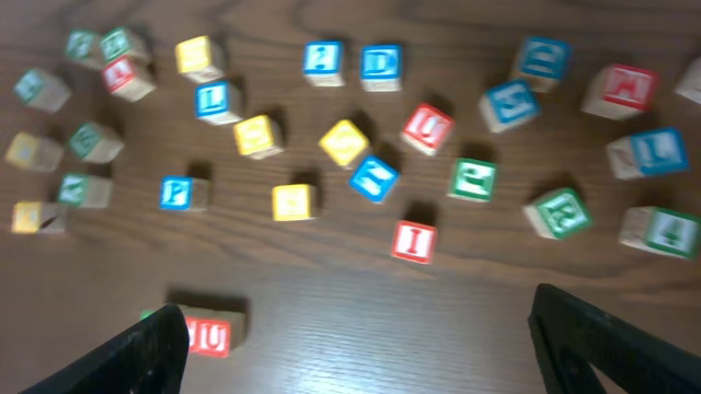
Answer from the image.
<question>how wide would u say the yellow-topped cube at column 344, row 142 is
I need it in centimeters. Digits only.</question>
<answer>3.4</answer>
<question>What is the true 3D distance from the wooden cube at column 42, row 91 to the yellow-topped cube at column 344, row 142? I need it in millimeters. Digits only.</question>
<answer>336</answer>
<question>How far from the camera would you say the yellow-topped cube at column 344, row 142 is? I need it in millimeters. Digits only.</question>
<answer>302</answer>
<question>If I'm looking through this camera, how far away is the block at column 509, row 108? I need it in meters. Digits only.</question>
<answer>0.277</answer>
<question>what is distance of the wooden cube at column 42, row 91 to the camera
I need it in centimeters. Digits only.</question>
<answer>37.3</answer>
